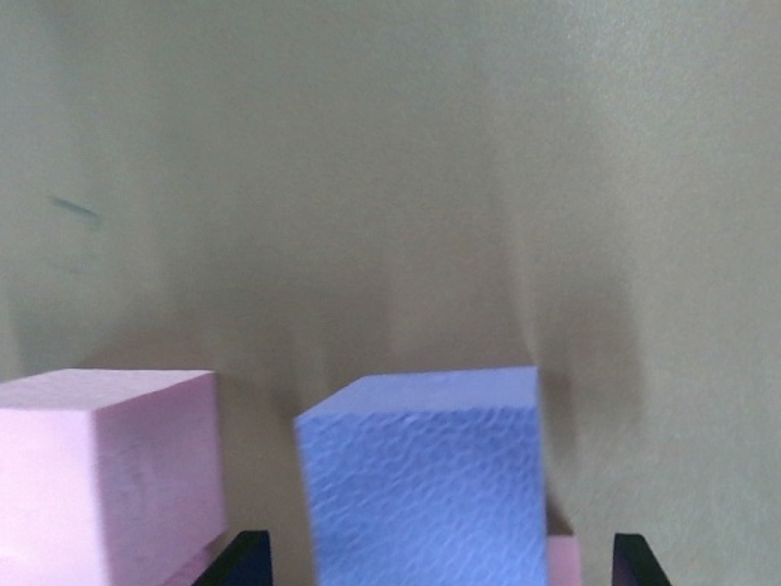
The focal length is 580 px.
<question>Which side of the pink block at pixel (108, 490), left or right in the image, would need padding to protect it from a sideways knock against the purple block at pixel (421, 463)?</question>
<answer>Right</answer>
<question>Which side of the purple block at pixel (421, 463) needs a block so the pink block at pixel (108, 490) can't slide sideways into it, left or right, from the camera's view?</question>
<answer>Left</answer>
